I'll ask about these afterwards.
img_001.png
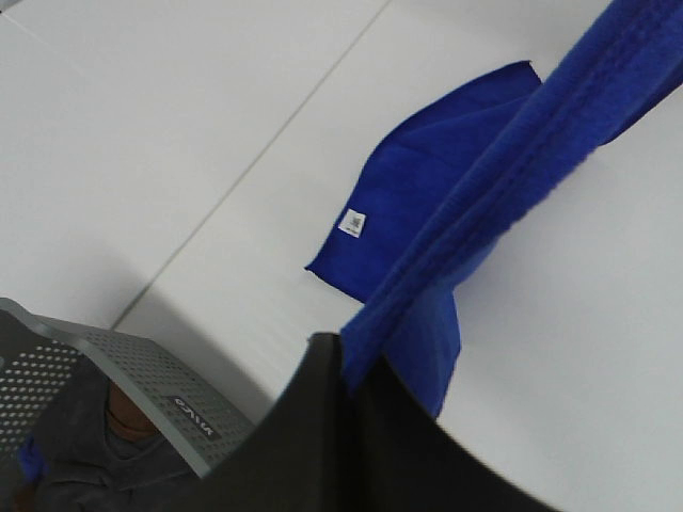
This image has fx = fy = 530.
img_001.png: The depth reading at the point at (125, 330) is 62cm.
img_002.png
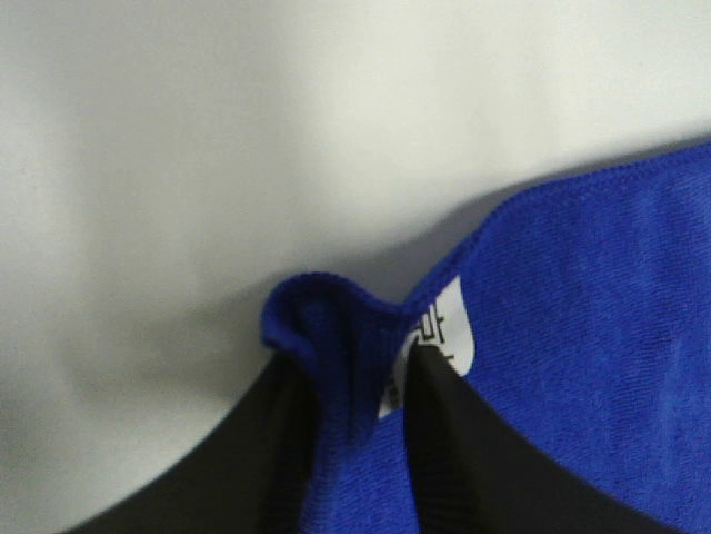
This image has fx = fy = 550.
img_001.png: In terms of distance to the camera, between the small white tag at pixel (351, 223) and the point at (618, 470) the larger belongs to the small white tag at pixel (351, 223).
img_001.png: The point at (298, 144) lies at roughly 62cm from the camera.
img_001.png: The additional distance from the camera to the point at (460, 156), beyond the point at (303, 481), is 47cm.
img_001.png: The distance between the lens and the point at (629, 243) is 47cm.
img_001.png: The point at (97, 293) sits 64cm from the camera.
